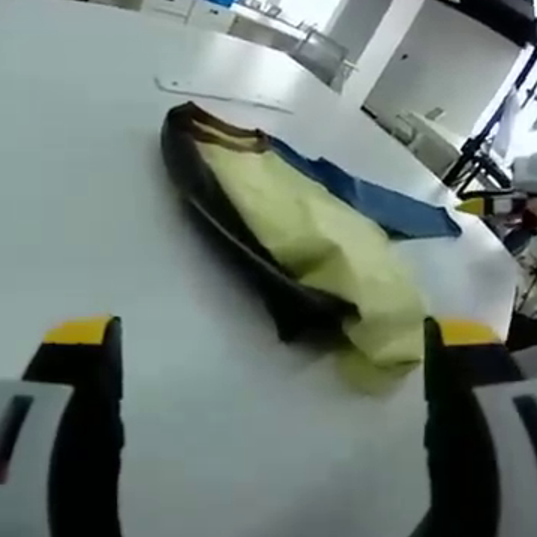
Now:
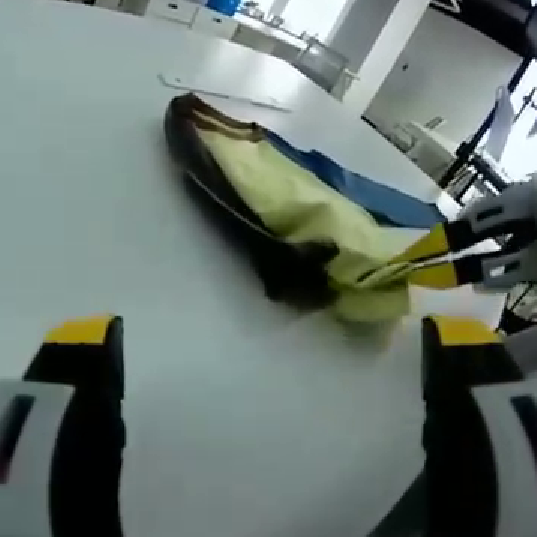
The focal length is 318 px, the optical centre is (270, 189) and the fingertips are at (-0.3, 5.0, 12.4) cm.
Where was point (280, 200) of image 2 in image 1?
[290, 229]
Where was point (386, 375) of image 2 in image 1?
[397, 411]
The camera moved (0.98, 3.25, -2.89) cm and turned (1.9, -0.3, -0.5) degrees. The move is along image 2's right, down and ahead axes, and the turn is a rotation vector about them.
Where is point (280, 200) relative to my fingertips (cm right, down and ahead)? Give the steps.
In image 1: (290, 229)
Lens distortion: small
Corrected for the turn = (290, 229) rotated by (-1.9, 0.3, 0.5) degrees = (291, 240)
Shift in y = 240 - 200 = 40 px
Pixels from centre = 240 - 189 = 51 px
Depth = (focal length * move down - pixels from centre * move ahead) / shift = (318 * 3.25 - 51 * (-2.89)) / 40 = (1033.5 - (-147.39)) / 40 = 1180.89 / 40 = 29.5 cm
Right of the camera = (x - centre x) * depth / focal length = (280 - 270) * 29.5 / 318 = 0.9 cm
Down from the camera = (y - centre y) * depth / focal length = (200 - 189) * 29.5 / 318 = 1.0 cm
Offset = (right, down, depth) - fingertips = (0.9, 1.0, 29.5) - (-0.3, 5.0, 12.4) = (1.2, -4.0, 17.1) cm
If I closed now, would that point be between the fingertips? no
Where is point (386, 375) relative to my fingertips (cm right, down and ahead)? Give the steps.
In image 1: (397, 411)
Lens distortion: too large to triangulate
Depth: about 21.5 cm
Right of the camera: about 9.5 cm
Down from the camera: about 15.3 cm
Offset = (right, down, depth) - fingertips = (9.5, 15.3, 21.5) - (-0.3, 5.0, 12.4) = (9.8, 10.3, 9.1) cm
If I closed now, would that point be between the fingertips? no
